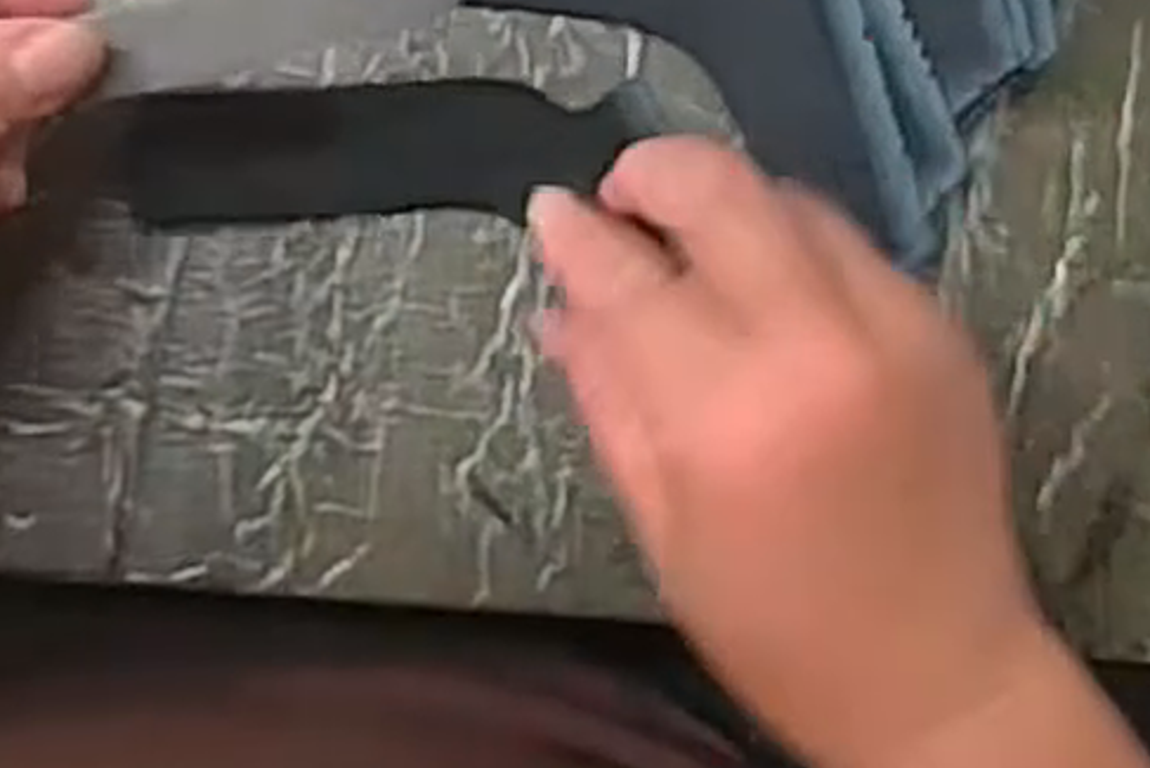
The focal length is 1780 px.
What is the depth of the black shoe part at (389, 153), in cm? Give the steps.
Endpoints: (121, 142), (664, 129)
Physical size ≈ 11.8 cm
Size in pixels = √((664 - 121)² + (142 - 129)²) = 543 px
Depth = focal length · physical size / size in pixels = 1780 · 11.8 / 543 = 38.7 cm
